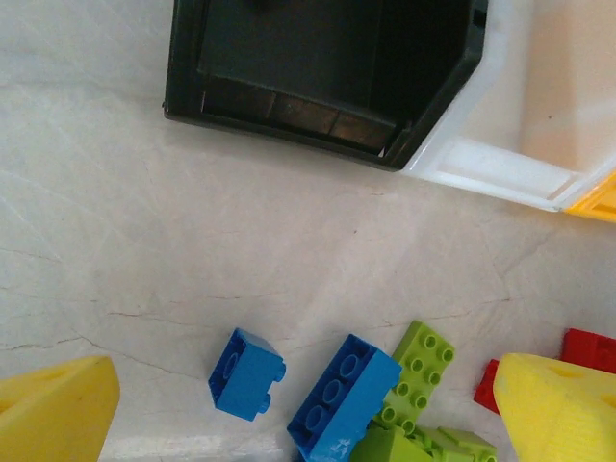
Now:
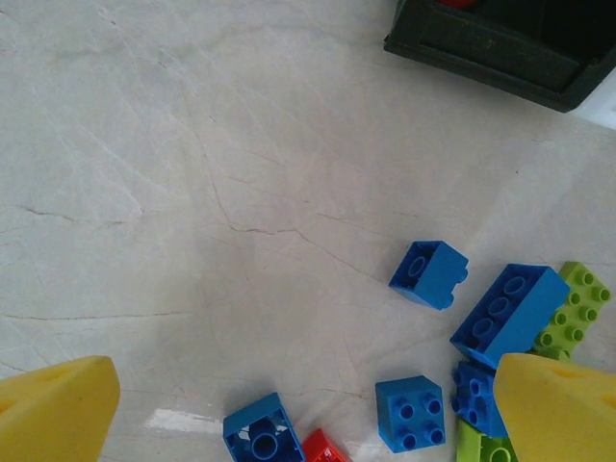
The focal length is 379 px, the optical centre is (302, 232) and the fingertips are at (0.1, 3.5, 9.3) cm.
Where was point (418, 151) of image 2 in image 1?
[235, 222]
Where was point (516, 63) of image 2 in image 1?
[325, 126]
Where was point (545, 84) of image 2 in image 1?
[364, 146]
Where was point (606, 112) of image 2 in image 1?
[433, 171]
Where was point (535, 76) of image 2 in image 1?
[351, 139]
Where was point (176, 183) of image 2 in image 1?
out of view
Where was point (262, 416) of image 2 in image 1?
out of view
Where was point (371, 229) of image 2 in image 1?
[182, 321]
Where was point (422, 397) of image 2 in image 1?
out of view
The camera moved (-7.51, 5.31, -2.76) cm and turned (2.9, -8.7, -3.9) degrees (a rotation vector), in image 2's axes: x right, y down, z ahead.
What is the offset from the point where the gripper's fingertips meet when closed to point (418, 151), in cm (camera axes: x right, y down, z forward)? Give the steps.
Same point in image 1: (235, 222)
Lens distortion: small
Corrected for the turn = (235, 222) rotated by (-2.9, 8.7, 3.9) degrees = (293, 239)
Parallax in x = 293 − 418 = -125 px
Pixels from centre = 293 − 302 = -9 px
Depth = (focal length × move right − pixels from centre × move ahead) / parallax = (379 × (-7.51) − (-9) × (-2.76)) / (-125) = (-2846.29 − 24.84) / (-125) = -2871.13 / (-125) = 23.0 cm
Right of the camera = (x − centre x) × depth / focal length = (418 − 302) × 23.0 / 379 = 7.0 cm
Down from the camera = (y − centre y) × depth / focal length = (151 − 232) × 23.0 / 379 = -4.9 cm
From the fingertips = (right, down, depth) − fingertips = (7.0, -4.9, 23.0) − (0.1, 3.5, 9.3) = (6.9, -8.4, 13.7) cm
If I closed now, would that point be between the fingertips? no
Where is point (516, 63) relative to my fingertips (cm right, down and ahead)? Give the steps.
Same point in image 1: (325, 126)
Lens distortion: small
Corrected for the turn = (325, 126) rotated by (-2.9, 8.7, 3.9) degrees = (390, 148)
Parallax in x = 390 − 516 = -126 px
Pixels from centre = 390 − 302 = 88 px
Depth = (focal length × move right − pixels from centre × move ahead) / parallax = (379 × (-7.51) − 88 × (-2.76)) / (-126) = (-2846.29 − (-242.88)) / (-126) = -2603.41 / (-126) = 20.7 cm
Right of the camera ≈ 11.8 cm
Down from the camera ≈ -9.4 cm
From the fingertips = (right, down, depth) − fingertips = (11.8, -9.4, 20.7) − (0.1, 3.5, 9.3) = (11.7, -12.9, 11.4) cm
If I closed now, would that point be between the fingertips? no
